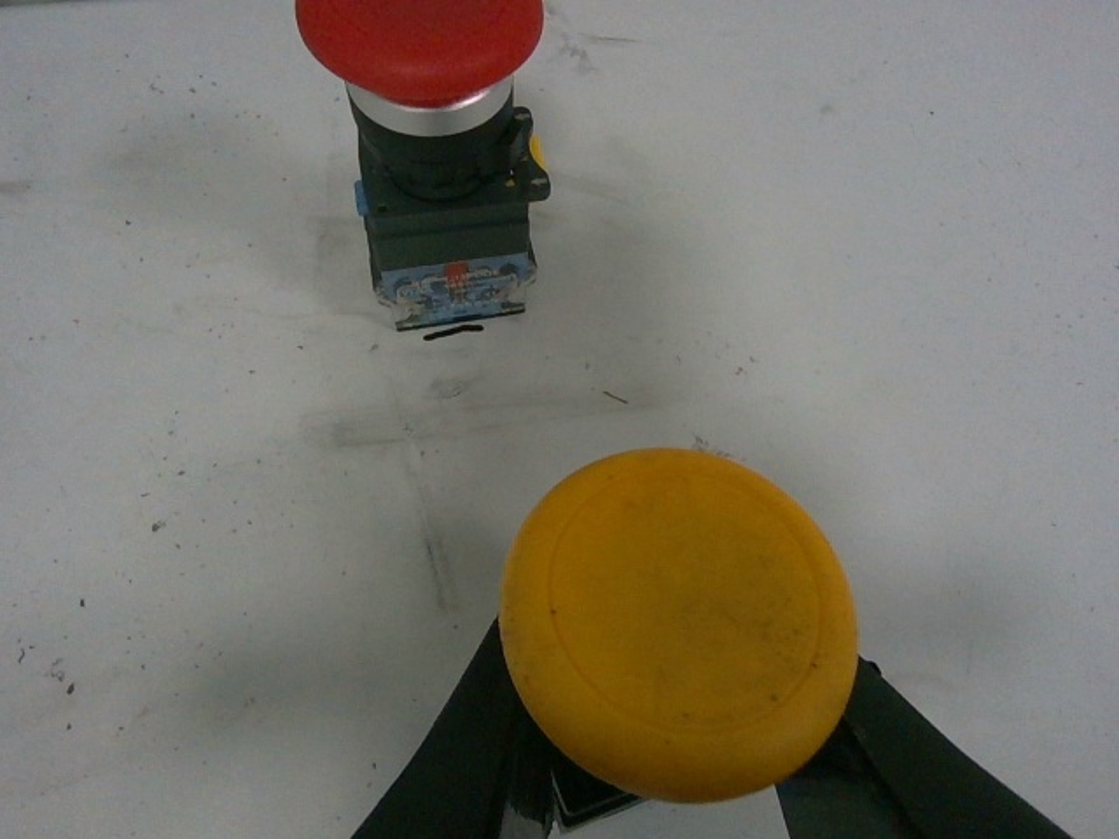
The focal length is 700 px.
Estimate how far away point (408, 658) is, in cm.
14.0
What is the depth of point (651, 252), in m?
0.18
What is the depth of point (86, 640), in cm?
13.7
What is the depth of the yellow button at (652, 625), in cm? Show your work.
Real size ~ 3.6 cm
Edge pixels: (500, 625), (855, 625)
Size in pixels = 855 - 500 = 355 px
Distance = focal length * real size / size in pixels = 700 * 3.6 / 355 = 7.1 cm
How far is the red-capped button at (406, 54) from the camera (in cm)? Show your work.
Real size ~ 3.3 cm
Edge pixels: (313, 54), (530, 54)
Size in pixels = 530 - 313 = 217 px
Distance = focal length * real size / size in pixels = 700 * 3.3 / 217 = 10.6 cm
